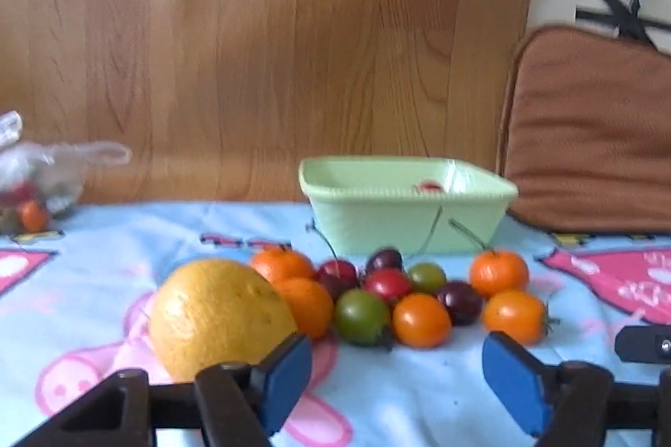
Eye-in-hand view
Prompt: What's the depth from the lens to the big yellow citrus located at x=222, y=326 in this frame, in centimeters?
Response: 16.9cm

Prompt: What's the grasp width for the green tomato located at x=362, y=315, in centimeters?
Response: 2.9cm

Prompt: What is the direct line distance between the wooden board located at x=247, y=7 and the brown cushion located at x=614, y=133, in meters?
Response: 0.480m

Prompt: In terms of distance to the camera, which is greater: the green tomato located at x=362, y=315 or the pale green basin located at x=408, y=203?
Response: the pale green basin

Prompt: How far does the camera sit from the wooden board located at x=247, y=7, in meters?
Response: 0.458m

